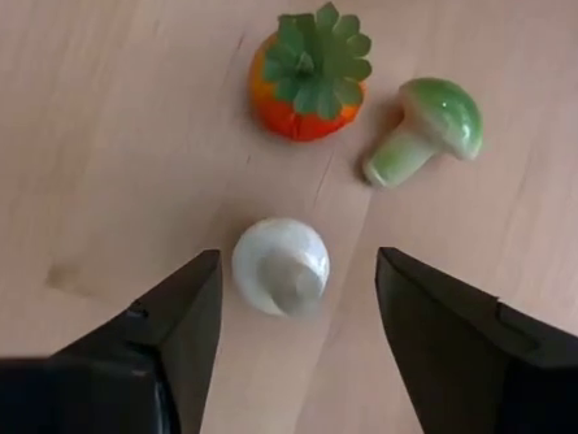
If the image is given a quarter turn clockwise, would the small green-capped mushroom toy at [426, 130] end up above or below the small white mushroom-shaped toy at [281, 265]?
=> Below
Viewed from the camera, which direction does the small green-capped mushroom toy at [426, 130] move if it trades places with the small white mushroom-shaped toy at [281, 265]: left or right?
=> Left
